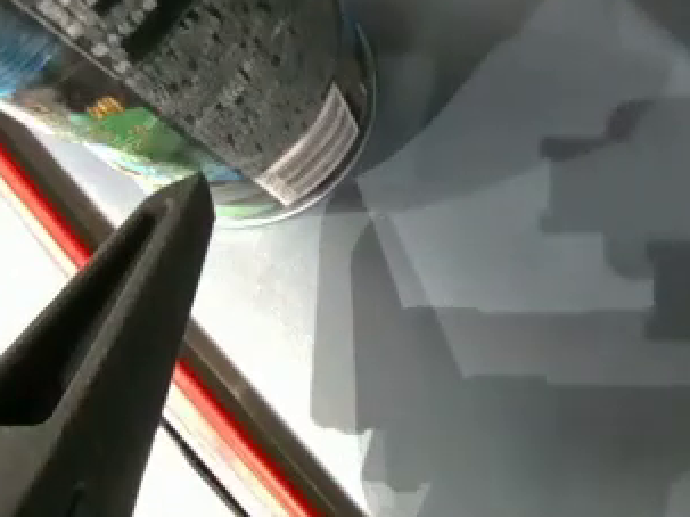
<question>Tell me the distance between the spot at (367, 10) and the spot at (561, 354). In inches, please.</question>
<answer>Around 4.4 inches.</answer>
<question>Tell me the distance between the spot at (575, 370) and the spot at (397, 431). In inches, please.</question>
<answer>Around 1.9 inches.</answer>
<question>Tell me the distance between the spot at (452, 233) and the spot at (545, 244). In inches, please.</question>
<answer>Around 1.0 inches.</answer>
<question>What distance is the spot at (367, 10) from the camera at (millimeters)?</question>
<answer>Around 214 millimeters.</answer>
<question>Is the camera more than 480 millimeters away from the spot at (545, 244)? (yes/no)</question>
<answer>No.</answer>
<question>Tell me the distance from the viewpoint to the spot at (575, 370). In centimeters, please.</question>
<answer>Around 18.7 centimeters.</answer>
